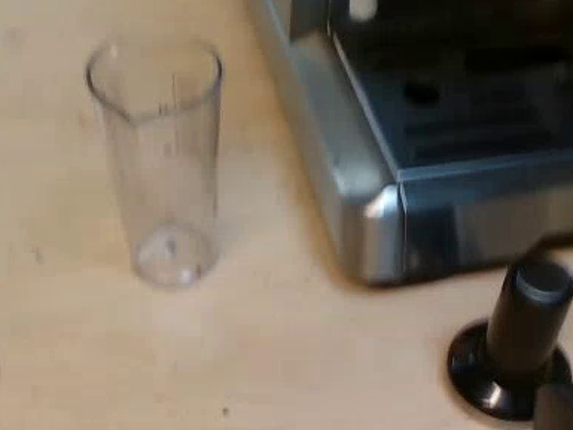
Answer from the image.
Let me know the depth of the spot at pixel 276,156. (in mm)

470 millimeters

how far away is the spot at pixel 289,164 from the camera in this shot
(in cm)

46.6 centimeters

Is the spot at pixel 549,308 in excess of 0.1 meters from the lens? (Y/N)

Y

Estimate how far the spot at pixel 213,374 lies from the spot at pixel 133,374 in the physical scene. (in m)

0.034 meters

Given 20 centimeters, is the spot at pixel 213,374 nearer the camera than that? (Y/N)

N

